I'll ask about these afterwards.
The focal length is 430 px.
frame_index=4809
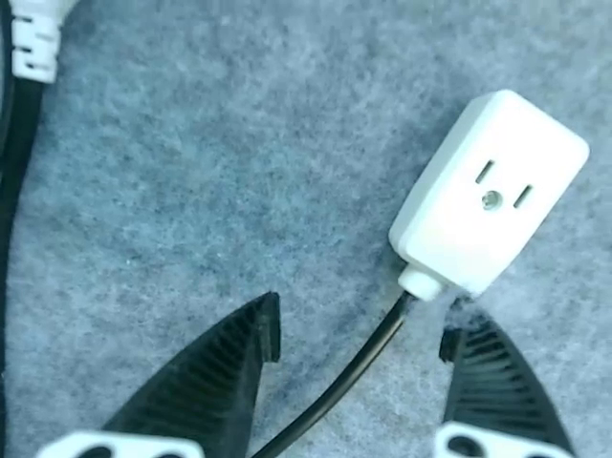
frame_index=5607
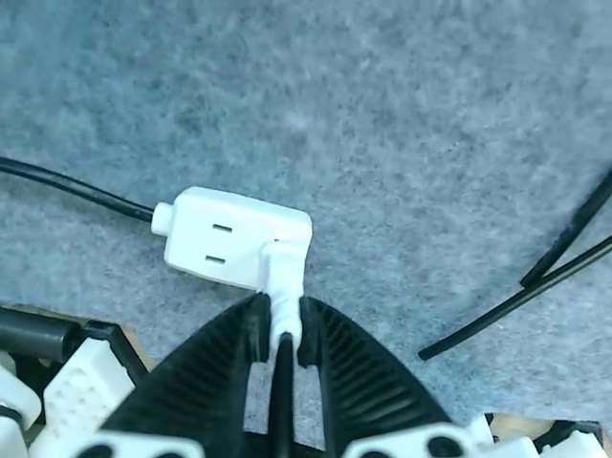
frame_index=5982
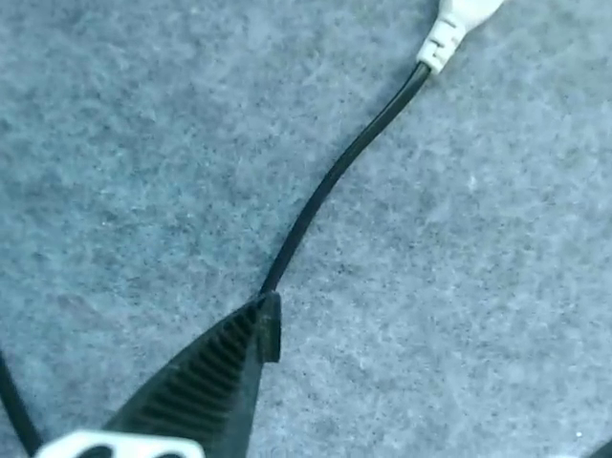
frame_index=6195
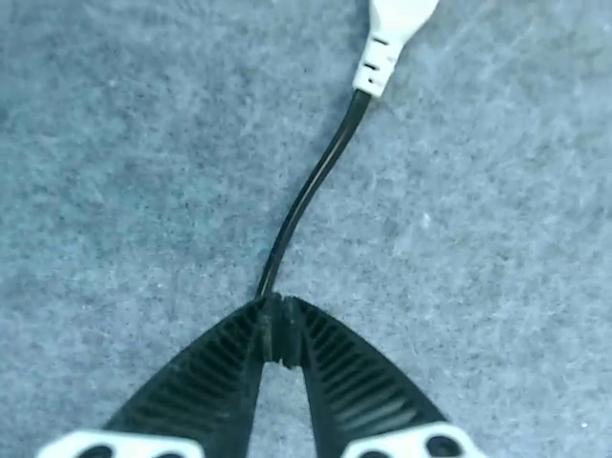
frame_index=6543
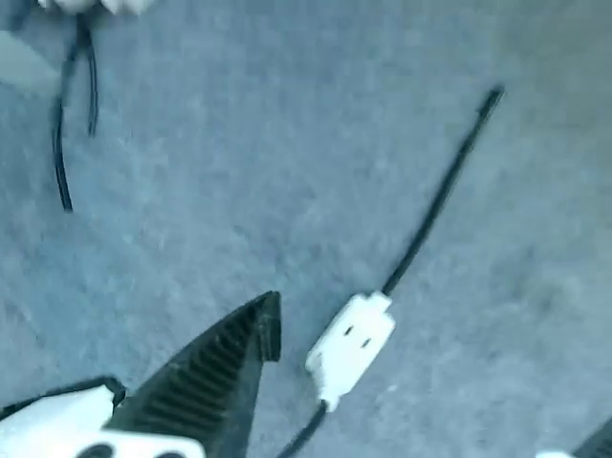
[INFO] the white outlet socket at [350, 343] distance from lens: 23.5 cm
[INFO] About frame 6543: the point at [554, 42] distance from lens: 23.3 cm
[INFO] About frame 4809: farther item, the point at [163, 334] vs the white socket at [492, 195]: The point at [163, 334]
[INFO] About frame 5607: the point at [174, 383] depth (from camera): 9.0 cm
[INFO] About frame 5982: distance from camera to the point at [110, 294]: 13.8 cm
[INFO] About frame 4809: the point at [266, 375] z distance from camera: 13.6 cm
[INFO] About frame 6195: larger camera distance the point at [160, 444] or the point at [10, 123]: The point at [10, 123]
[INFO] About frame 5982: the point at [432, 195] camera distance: 14.5 cm
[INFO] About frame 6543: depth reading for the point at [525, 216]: 24.4 cm
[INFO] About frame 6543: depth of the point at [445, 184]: 24.5 cm
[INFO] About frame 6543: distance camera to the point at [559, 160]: 24.0 cm
